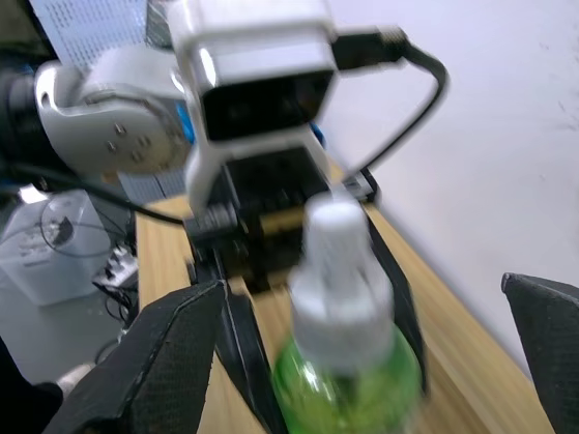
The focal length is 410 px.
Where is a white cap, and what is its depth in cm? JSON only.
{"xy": [342, 294], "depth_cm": 10.0}
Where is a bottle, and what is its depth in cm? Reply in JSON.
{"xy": [346, 375], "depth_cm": 10.9}
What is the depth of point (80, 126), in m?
0.202
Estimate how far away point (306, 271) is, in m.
0.102
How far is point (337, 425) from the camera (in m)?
0.109
